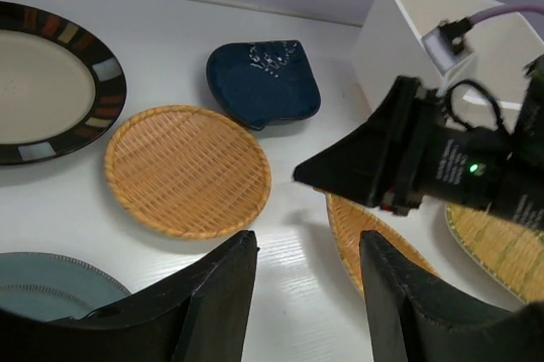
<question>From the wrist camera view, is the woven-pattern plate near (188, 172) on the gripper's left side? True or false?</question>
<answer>True</answer>
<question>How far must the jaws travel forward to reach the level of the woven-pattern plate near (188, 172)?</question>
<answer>21.4 cm</answer>
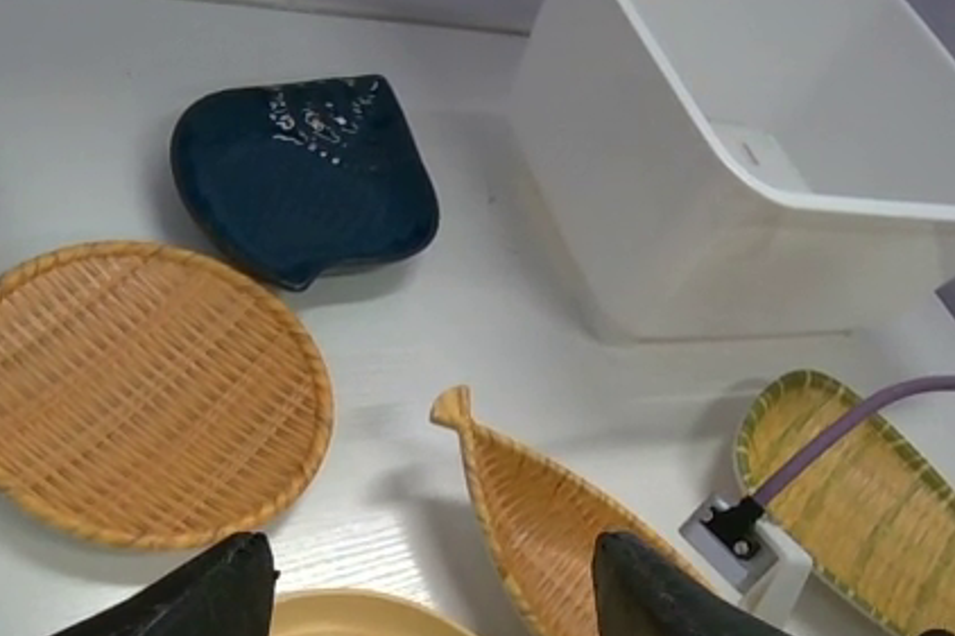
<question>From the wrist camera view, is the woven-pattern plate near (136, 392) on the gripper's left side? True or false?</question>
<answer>True</answer>
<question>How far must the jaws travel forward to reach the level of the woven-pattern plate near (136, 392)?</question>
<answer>21.1 cm</answer>
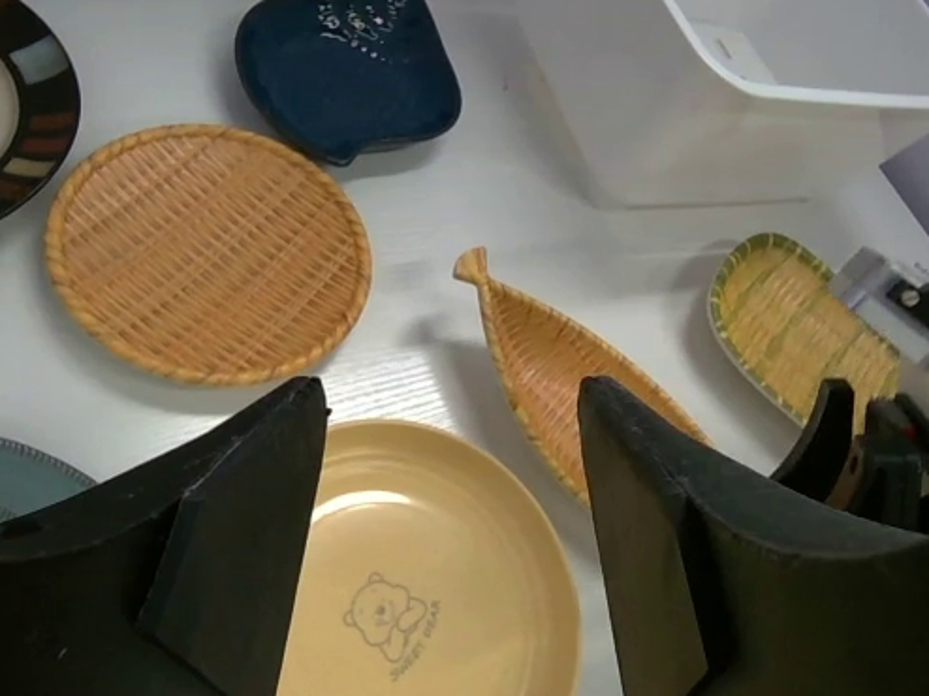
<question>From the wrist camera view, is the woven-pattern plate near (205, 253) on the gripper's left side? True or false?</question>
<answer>True</answer>
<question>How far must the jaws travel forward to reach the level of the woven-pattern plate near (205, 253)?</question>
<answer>21.2 cm</answer>
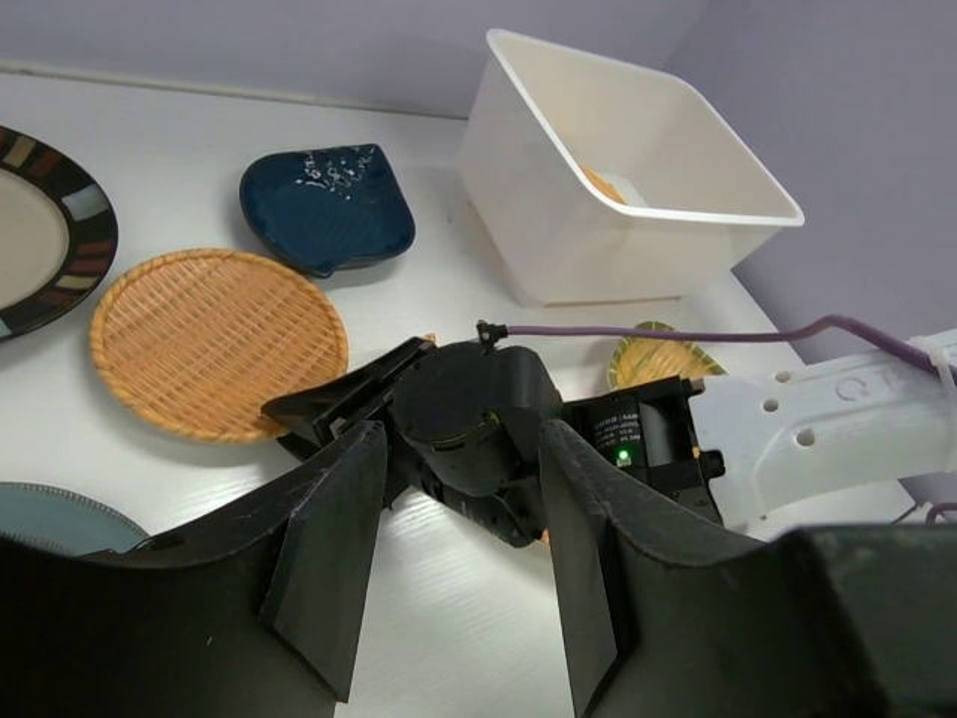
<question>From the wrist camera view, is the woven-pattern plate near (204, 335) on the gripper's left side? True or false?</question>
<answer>True</answer>
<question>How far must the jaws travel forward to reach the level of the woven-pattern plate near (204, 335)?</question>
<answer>21.2 cm</answer>
